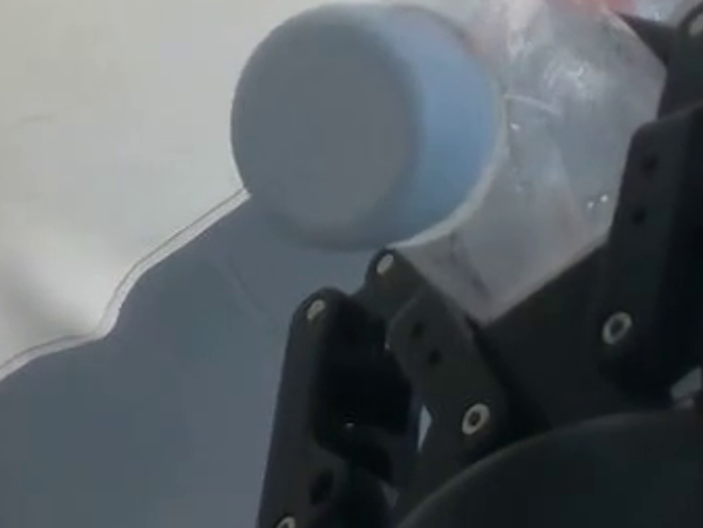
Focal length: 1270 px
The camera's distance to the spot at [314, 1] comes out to 59 cm.
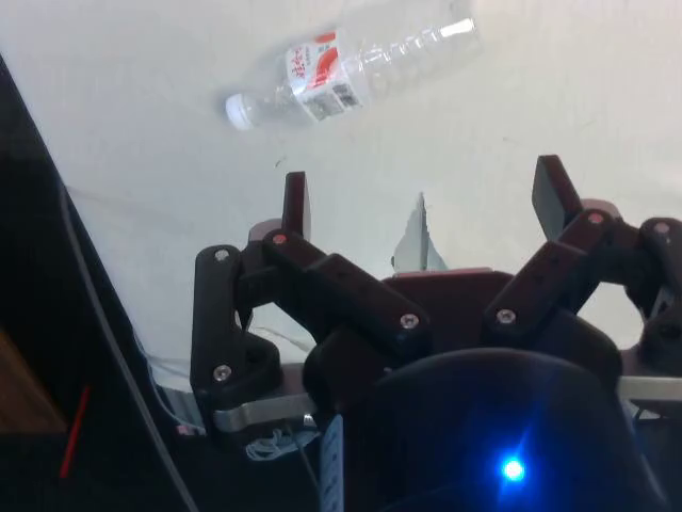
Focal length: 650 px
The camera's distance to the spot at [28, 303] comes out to 125 cm.
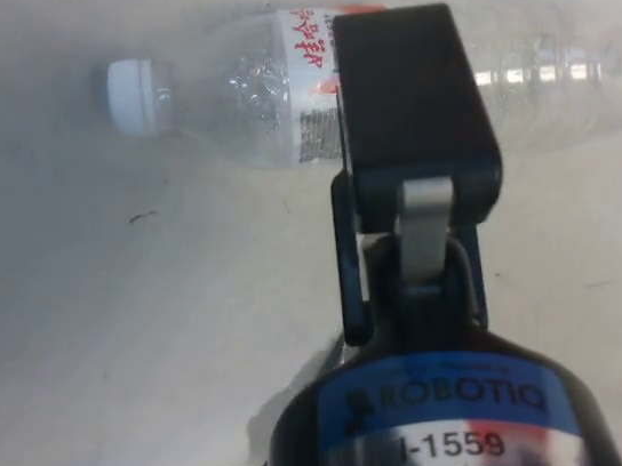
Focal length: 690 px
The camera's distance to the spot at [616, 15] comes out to 35 cm.
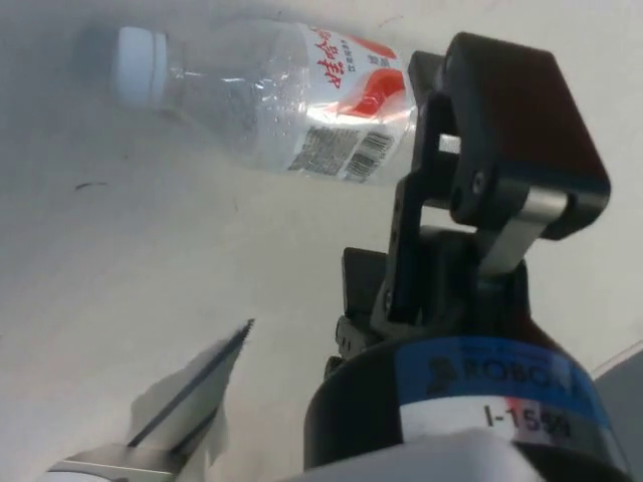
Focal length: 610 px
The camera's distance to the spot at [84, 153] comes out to 30 cm.
